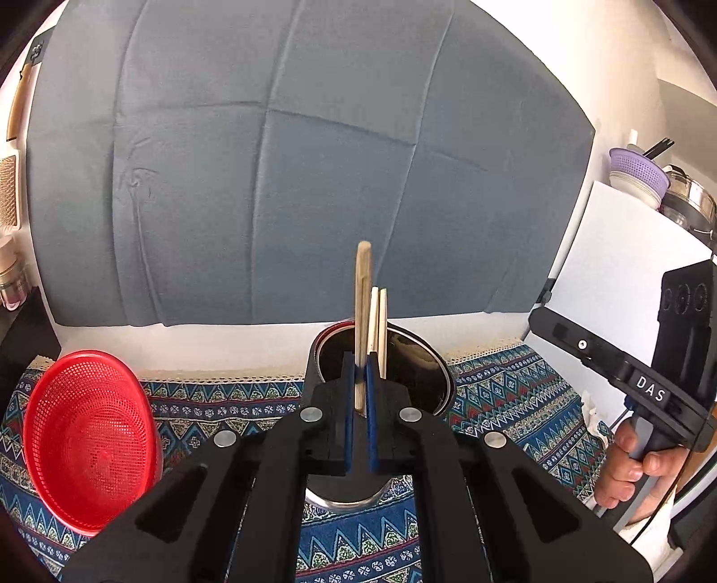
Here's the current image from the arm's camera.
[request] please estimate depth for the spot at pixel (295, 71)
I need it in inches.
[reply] ~9.5 inches
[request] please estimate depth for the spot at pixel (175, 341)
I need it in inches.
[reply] ~13.7 inches
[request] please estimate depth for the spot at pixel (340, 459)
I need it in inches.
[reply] ~2.5 inches
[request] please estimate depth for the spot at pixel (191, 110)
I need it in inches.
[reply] ~8.7 inches
